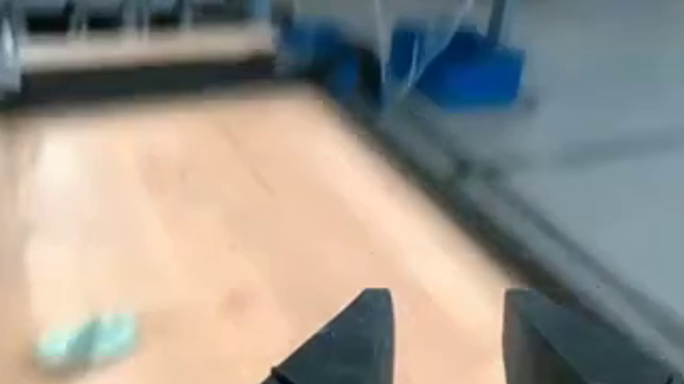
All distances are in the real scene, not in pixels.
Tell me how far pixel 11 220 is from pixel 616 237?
6.634ft

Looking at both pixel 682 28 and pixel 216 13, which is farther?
pixel 682 28

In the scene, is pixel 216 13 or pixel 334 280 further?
pixel 216 13

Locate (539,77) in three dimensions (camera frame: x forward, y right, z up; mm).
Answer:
(3352, 973, 560)

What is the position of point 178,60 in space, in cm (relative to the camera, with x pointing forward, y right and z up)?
(74.2, -17.1, 13.9)

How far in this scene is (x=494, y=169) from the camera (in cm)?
248.7

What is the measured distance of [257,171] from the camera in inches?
22.96

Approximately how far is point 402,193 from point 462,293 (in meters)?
0.134

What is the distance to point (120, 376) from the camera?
37.7 cm

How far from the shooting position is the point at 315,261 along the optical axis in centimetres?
48.3

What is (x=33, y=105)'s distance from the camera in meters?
0.639

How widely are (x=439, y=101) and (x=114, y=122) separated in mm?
2349

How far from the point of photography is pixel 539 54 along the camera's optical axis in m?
3.645

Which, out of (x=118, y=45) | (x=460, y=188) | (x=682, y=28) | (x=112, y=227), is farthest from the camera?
(x=682, y=28)

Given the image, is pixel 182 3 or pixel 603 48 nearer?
pixel 182 3

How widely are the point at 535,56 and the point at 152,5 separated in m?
2.150

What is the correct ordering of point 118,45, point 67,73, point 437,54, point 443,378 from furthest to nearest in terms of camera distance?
1. point 437,54
2. point 118,45
3. point 67,73
4. point 443,378

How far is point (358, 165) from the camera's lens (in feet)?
2.006

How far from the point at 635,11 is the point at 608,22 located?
467mm

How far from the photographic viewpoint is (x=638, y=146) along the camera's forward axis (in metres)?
2.779

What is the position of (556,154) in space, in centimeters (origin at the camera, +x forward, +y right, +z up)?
(263.6, 83.3, 14.4)

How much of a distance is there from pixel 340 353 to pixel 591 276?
2039mm

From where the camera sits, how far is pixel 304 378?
0.241 feet
